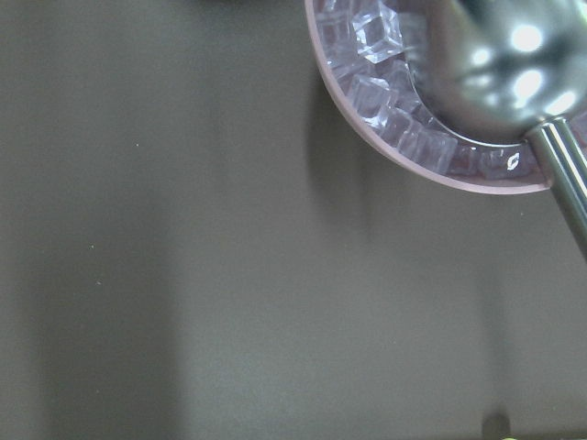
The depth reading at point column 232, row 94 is 291 mm.
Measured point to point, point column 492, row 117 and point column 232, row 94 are 166 mm apart.
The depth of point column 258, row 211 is 295 mm.
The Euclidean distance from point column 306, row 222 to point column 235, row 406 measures 139 mm.
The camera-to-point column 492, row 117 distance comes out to 211 mm.
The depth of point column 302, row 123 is 296 mm.
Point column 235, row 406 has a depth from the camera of 298 mm.
